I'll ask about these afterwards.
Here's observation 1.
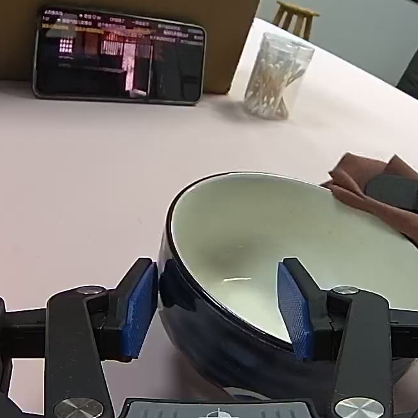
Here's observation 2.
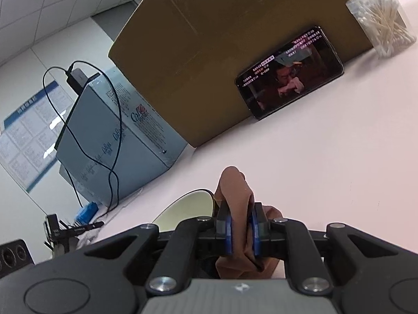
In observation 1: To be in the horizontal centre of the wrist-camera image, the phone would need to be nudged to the right.
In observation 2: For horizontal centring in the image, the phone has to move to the left.
